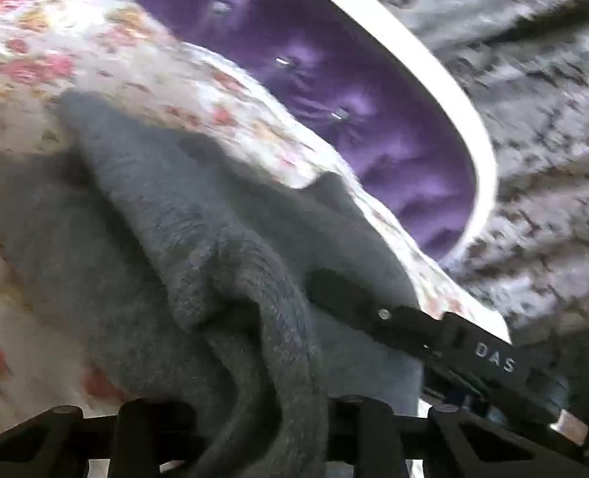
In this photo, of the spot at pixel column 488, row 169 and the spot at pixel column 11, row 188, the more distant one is the spot at pixel column 488, row 169.
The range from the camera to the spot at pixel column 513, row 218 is 716mm.
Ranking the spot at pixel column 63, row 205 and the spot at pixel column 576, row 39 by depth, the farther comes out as the spot at pixel column 576, row 39.
